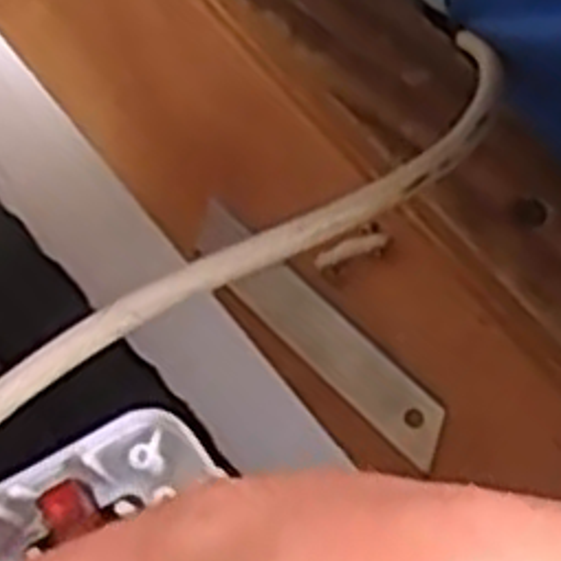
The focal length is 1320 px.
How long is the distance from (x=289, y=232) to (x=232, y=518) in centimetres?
8.0

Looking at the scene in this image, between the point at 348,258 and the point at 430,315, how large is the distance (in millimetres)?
29

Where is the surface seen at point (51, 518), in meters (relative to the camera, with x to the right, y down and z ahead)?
(-0.044, 0.045, 0.260)

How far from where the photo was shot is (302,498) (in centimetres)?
20.3

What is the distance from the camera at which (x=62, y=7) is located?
1.440 feet

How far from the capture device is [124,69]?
16.65 inches

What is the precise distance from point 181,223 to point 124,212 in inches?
0.68

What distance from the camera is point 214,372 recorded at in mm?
340

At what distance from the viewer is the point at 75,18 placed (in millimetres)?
436

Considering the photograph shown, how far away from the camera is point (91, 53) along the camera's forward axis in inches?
16.90

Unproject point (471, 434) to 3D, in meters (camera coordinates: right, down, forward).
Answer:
(0.051, 0.041, 0.354)

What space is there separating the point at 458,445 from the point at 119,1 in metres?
0.190

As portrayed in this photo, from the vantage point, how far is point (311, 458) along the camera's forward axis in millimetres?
339

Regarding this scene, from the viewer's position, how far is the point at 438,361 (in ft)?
1.203

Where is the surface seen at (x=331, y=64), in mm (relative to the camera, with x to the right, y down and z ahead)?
(14, -60, 365)

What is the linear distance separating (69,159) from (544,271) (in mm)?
145

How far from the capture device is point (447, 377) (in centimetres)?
36.4

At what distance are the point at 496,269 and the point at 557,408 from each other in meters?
0.048
